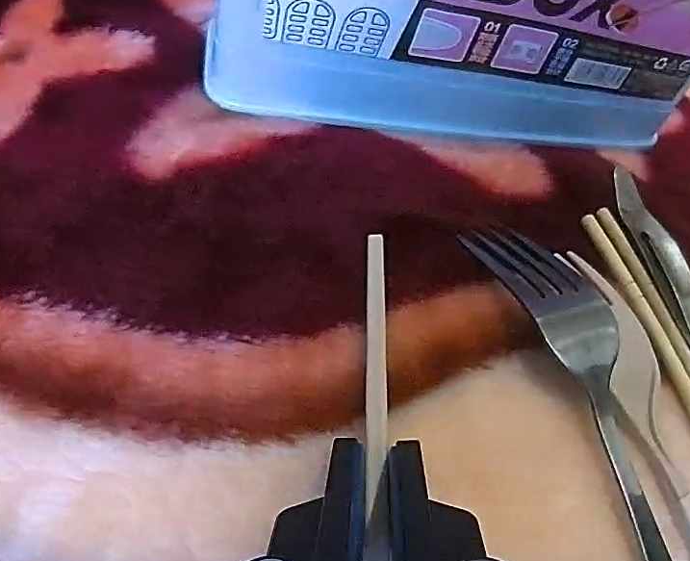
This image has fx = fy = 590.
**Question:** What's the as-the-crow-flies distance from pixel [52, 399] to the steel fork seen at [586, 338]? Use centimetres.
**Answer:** 12.6 cm.

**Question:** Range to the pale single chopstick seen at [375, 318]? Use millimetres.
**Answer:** 144 mm.

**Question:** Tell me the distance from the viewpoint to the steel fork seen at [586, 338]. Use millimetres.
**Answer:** 139 mm.

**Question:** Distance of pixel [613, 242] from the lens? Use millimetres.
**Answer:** 174 mm.

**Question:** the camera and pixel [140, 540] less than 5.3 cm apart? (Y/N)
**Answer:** N.

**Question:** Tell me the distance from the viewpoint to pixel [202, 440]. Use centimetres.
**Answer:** 11.9 cm.

